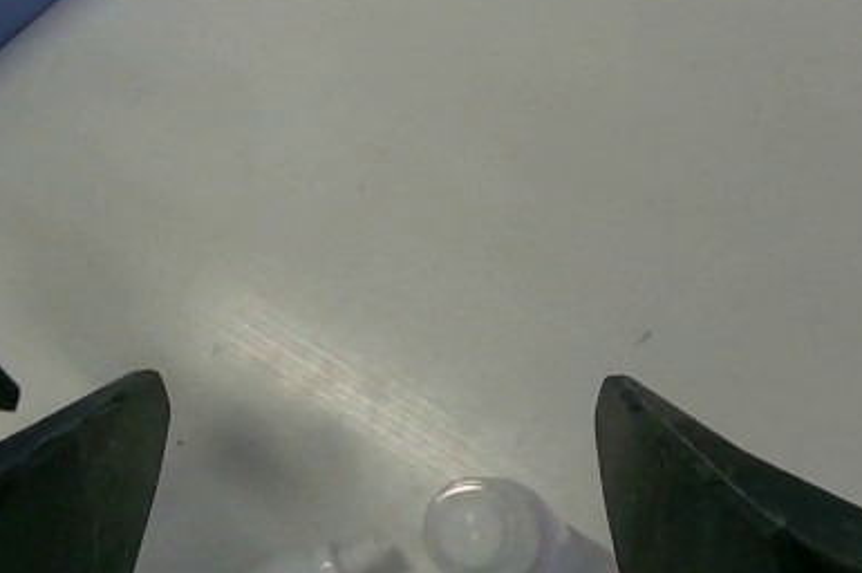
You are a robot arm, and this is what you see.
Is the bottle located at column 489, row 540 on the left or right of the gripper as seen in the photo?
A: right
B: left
A
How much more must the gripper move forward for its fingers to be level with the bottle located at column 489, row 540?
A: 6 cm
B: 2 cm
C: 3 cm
C
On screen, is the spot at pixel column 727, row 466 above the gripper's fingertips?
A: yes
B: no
B
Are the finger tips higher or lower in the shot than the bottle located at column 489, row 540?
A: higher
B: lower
A
